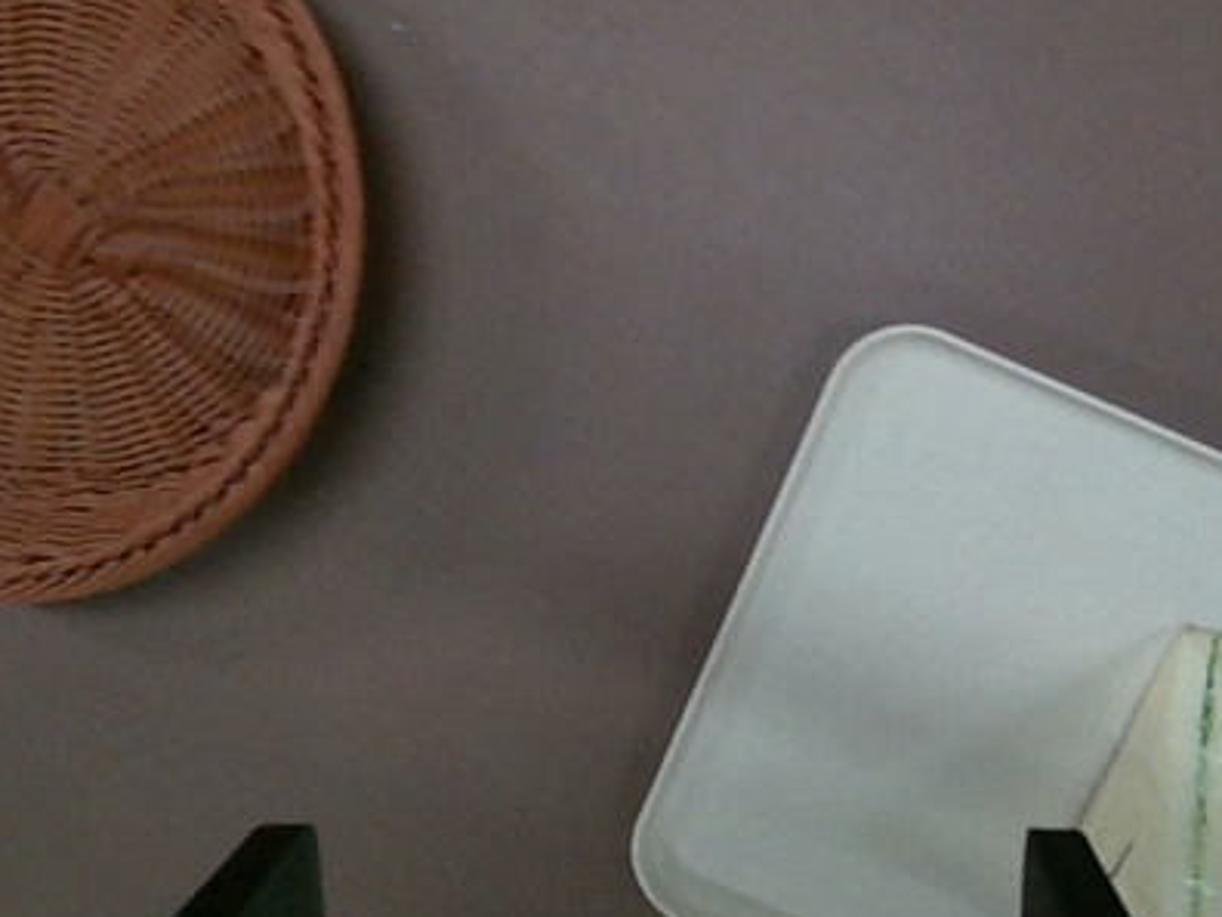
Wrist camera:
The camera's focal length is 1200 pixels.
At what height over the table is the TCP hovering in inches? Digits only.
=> 12.8
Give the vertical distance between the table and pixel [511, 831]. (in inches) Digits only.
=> 0.0
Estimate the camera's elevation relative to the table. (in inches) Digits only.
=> 19.0
